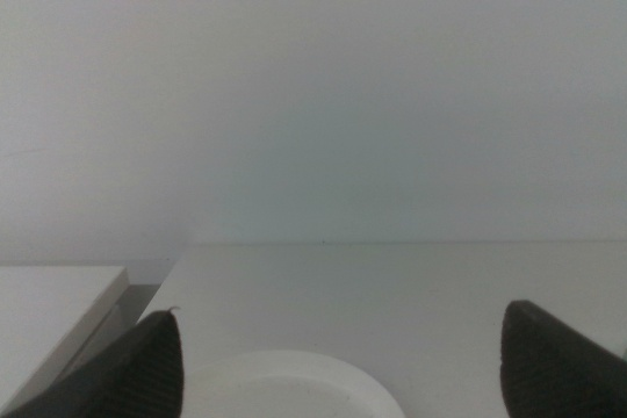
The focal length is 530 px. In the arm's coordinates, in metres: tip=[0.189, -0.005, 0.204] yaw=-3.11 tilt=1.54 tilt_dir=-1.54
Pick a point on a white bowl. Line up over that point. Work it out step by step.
White bowl: at (301, 389)
Spot straight below the gripper: below the picture
Offset right in the picture ≈ -0.021 m
Offset up in the picture ≈ 0.226 m
Picture right, in the arm's axes = (cos(yaw), sin(yaw)) = (cos(-3.11), sin(-3.11)) = (-1.000, -0.032)
Picture up, in the arm's axes = (-sin(yaw), cos(yaw)) = (0.032, -1.000)
Move = offset right × picture right + offset up × picture up = -0.021 × (-1.000, -0.032) + 0.226 × (0.032, -1.000) = (0.028, -0.225) m
Goal = tip + move = (0.189, -0.005) + (0.028, -0.225) = (0.217, -0.230) m
Length of the move = √(0.028² + (-0.225)²) = 0.227 m
Lined up before the move (within 0.02 m)? 0.227 ≥ 0.02, so no
